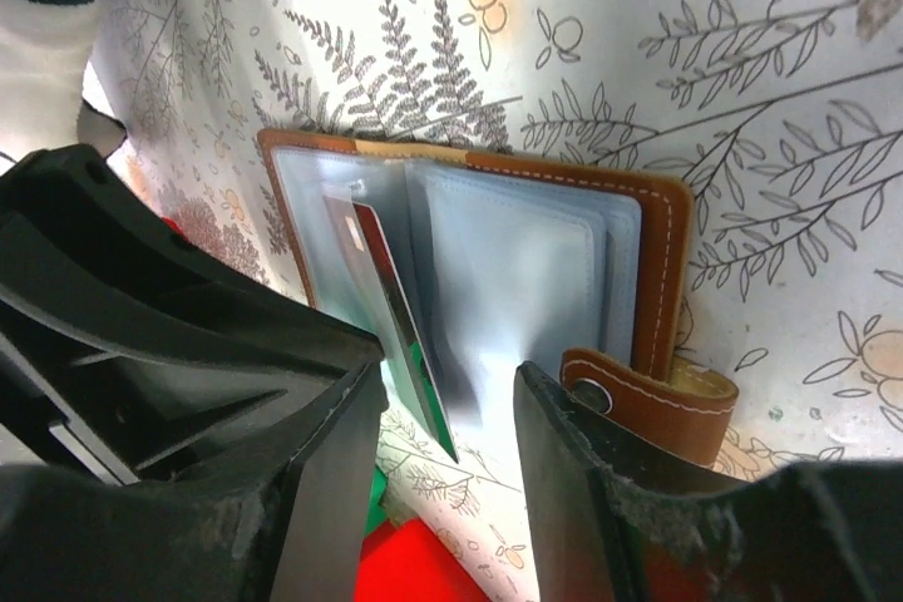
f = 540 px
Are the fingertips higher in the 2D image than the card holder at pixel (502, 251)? No.
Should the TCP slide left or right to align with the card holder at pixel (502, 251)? Right.
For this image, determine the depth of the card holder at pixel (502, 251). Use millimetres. 142 mm.
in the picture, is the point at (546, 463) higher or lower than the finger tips Lower.
